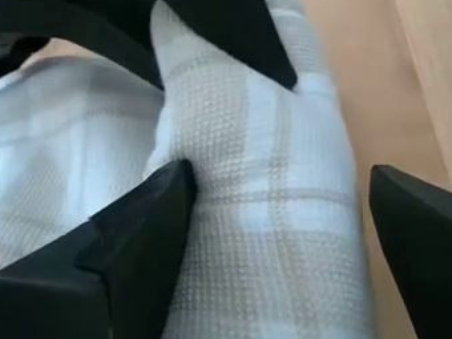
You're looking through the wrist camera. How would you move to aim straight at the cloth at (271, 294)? 0.3 cm left and 1.4 cm down, roughly.
